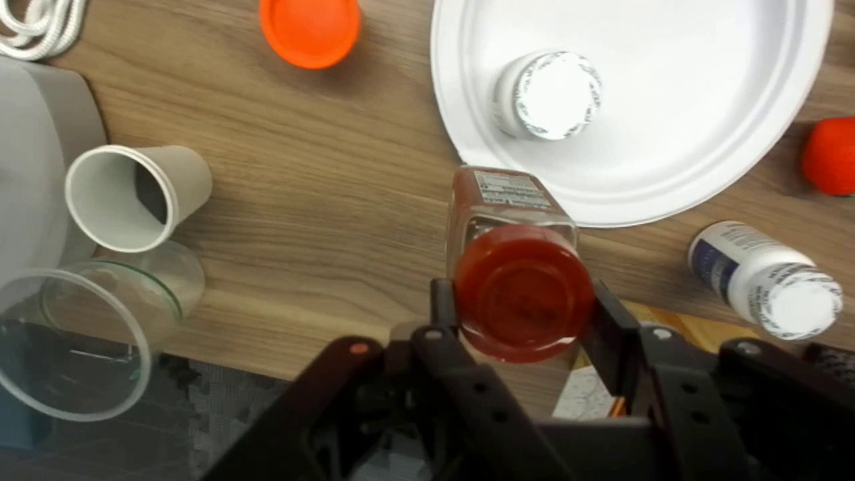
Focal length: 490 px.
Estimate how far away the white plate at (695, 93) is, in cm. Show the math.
True size ≈ 20.6 cm
Opposite edges: (440, 114), (797, 114)
Size in pixels = 797 - 440 = 357 px
Distance = focal length * true size / size in pixels = 490 * 20.6 / 357 = 28.3 cm
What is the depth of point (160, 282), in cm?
30.0
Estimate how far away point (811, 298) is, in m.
0.252
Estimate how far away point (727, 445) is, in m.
0.080
